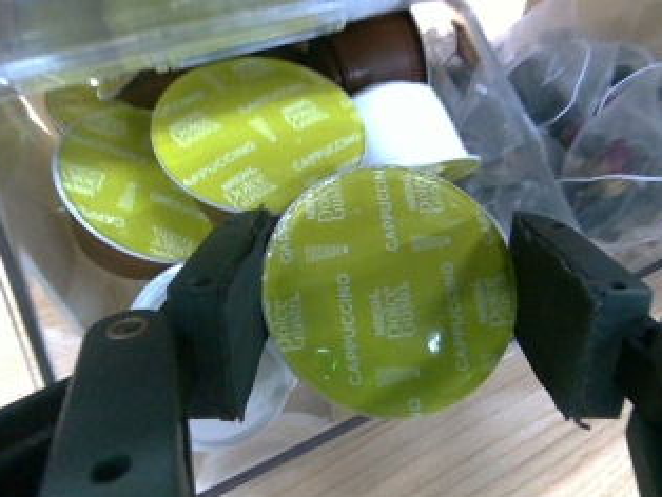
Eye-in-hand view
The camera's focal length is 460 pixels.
1. Is the width of the yellow-green foil lid at pixel (388, 289) above 1 inch? True or false?
true
2. Report the depth value at the yellow-green foil lid at pixel (388, 289). Round it. Don't use digits.
three inches
